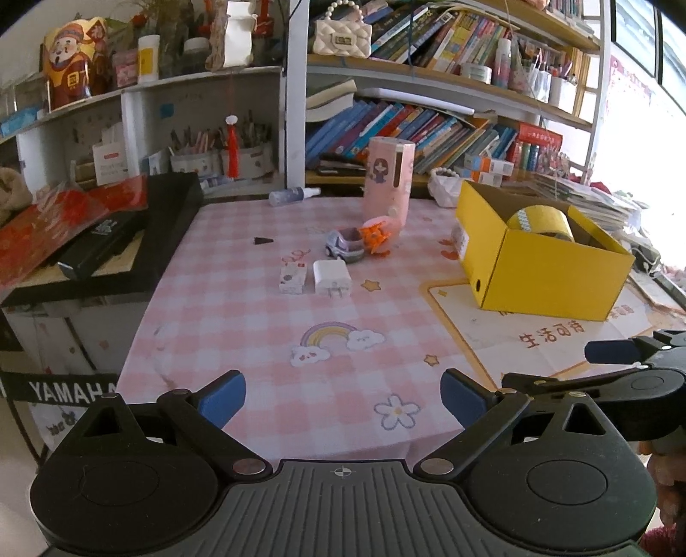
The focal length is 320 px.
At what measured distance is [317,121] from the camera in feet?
2.13

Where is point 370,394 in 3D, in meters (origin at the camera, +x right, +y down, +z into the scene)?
(0.024, 0.091, 0.285)

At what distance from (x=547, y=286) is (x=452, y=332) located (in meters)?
0.15

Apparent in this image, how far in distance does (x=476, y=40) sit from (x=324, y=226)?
686mm

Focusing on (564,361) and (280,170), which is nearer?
(564,361)

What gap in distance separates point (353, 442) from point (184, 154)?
2.762 feet

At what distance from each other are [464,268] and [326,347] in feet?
0.90

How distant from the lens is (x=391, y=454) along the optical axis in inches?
9.37

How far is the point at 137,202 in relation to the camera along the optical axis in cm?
52.6

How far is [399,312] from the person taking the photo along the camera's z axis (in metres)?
0.39

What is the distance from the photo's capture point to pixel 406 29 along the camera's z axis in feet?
1.85

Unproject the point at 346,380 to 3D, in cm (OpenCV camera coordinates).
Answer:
(0.2, 8.0, 29.6)

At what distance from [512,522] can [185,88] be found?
107.1 centimetres

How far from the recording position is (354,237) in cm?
47.3

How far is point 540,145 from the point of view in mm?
826

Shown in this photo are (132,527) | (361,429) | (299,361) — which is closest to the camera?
(132,527)

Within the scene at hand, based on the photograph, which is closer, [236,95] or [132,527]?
[132,527]

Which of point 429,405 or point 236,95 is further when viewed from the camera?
point 236,95

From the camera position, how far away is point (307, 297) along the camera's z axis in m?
0.40

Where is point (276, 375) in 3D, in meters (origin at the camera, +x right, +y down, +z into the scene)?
(-0.065, 0.077, 0.295)

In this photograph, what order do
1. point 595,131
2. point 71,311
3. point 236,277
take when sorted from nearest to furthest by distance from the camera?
1. point 236,277
2. point 595,131
3. point 71,311

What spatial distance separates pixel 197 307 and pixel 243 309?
0.06 m

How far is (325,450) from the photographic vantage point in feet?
0.77
